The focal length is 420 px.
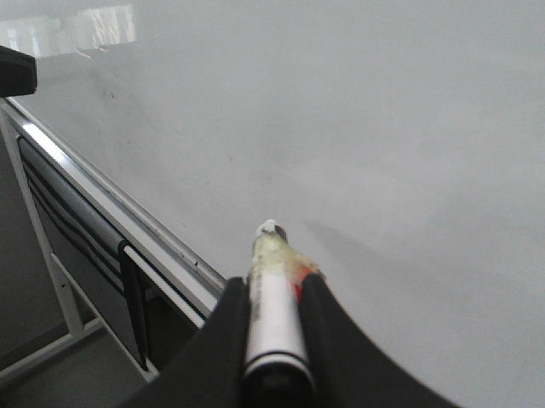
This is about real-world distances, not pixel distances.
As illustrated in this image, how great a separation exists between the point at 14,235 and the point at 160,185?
0.74 metres

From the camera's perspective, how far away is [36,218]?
0.94 metres

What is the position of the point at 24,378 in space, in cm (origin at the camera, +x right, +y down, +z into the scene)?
(-71.0, 51.9, 118.5)

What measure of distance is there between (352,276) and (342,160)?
74 millimetres

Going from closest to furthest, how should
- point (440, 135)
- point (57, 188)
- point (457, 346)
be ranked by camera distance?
point (440, 135) → point (457, 346) → point (57, 188)

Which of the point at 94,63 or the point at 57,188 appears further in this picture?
the point at 57,188

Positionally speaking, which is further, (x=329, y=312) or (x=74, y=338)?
(x=74, y=338)

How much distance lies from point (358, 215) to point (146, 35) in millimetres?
227

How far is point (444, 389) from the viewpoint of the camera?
9.00 inches

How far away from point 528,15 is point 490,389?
170 mm

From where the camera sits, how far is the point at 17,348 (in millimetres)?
1139

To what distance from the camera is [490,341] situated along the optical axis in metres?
0.20

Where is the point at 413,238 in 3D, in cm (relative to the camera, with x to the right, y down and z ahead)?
(6.8, 2.1, 20.7)

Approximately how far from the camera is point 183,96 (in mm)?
317

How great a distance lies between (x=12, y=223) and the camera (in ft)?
3.06

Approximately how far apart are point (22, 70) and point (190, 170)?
13.5 centimetres

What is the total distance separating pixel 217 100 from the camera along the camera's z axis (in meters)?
0.29

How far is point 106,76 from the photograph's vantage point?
1.340 feet

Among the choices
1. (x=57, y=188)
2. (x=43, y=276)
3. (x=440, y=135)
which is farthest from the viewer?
(x=43, y=276)

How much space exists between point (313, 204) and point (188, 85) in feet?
0.44

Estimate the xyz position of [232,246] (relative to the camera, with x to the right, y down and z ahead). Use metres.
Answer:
(-0.035, 0.043, 0.343)

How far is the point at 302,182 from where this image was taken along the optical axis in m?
0.25

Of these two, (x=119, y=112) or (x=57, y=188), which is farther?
(x=57, y=188)
